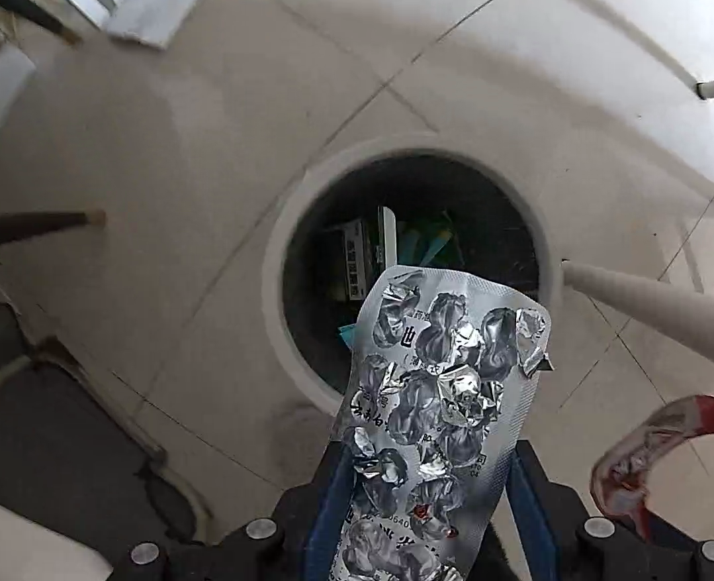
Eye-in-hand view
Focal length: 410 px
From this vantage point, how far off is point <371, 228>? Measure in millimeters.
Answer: 367 mm from the camera.
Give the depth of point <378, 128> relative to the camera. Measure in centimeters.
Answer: Its depth is about 52.3 cm.
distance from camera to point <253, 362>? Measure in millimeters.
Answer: Approximately 564 mm.
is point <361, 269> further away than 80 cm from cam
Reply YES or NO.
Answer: NO
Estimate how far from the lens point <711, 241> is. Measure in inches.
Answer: 23.7 in, roughly.
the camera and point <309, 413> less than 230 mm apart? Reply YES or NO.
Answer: NO
